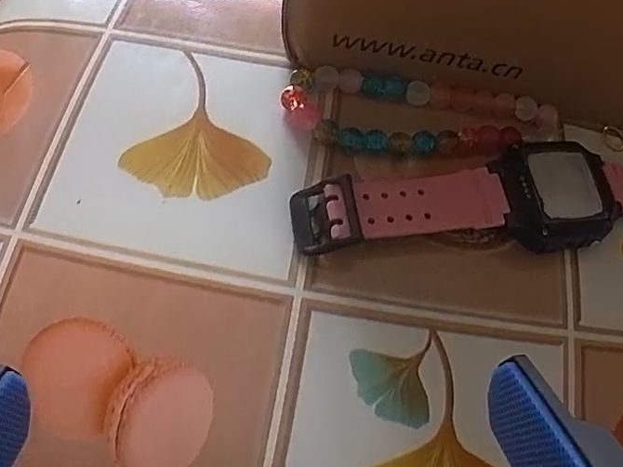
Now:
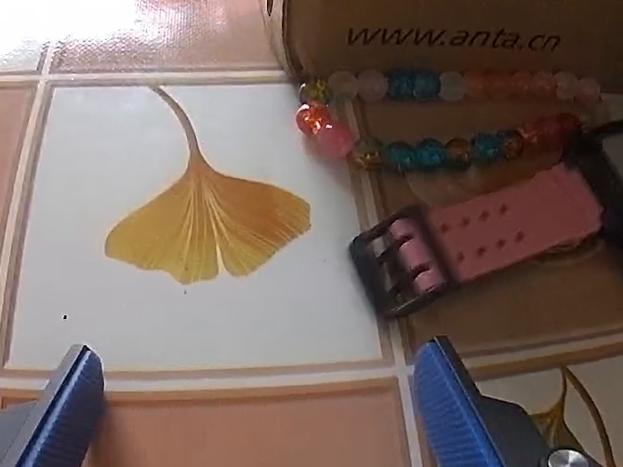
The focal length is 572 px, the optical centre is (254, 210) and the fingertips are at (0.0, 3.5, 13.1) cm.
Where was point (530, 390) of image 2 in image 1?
[396, 338]
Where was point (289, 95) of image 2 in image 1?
[285, 77]
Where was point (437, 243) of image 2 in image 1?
[356, 206]
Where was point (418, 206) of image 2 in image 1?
[351, 176]
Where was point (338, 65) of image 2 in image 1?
[325, 61]
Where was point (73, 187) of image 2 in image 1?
[108, 114]
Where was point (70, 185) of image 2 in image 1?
[106, 112]
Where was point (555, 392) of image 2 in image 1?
[418, 346]
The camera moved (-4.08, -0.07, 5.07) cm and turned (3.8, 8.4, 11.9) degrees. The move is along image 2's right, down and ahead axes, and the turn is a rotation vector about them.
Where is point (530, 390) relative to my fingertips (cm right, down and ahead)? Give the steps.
Match in image 1: (396, 338)
Lens distortion: too large to triangulate
Depth: about 12.6 cm
Right of the camera: about 6.9 cm
Down from the camera: about 4.5 cm
Offset = (right, down, depth) - fingertips = (6.9, 4.5, 12.6) - (0.0, 3.5, 13.1) = (6.9, 1.0, -0.5) cm
Between the fingers? no
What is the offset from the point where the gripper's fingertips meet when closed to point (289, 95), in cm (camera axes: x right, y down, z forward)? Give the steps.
Match in image 1: (285, 77)
Lens distortion: small
With the camera's turn undone = (285, 77) rotated by (-3.8, -8.4, -11.9) degrees = (178, 121)
Disparity in x = 178 - 289 = -111 px
Pixels from centre = 178 - 254 = -76 px
Depth = (focal length * move right - pixels from centre * move ahead) / disparity = (572 * (-4.08) - (-76) * 5.07) / (-111) = (-2333.76 - (-385.32)) / (-111) = -1948.44 / (-111) = 17.6 cm
Right of the camera = (x - centre x) * depth / focal length = (289 - 254) * 17.6 / 572 = 1.1 cm
Down from the camera = (y - centre y) * depth / focal length = (95 - 210) * 17.6 / 572 = -3.5 cm
Offset = (right, down, depth) - fingertips = (1.1, -3.5, 17.6) - (0.0, 3.5, 13.1) = (1.1, -7.0, 4.5) cm
Between the fingers? no
